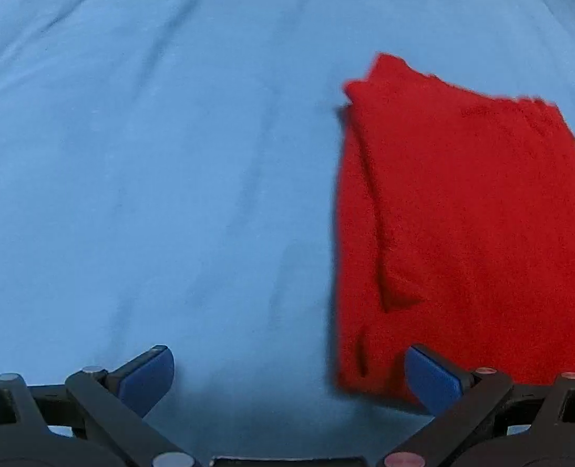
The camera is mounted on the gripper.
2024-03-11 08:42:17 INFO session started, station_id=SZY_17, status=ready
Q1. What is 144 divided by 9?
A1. 144 divided by 9 is 16.

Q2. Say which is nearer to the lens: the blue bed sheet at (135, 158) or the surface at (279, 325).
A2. the surface at (279, 325)

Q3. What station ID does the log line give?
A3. The station ID is SZY_17.

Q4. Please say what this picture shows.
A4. A folded piece of red fabric lies on a wrinkled blue cloth, with dark gripper parts along the bottom edge.

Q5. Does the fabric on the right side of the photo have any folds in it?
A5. Yes, it is folded, with a visible fold along its left side.

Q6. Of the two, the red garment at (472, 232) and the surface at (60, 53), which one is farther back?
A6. the surface at (60, 53)

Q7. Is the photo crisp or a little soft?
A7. The photo is a little soft, with fine detail slightly blurred.

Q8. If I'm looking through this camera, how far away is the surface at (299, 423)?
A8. 17.9 centimetres

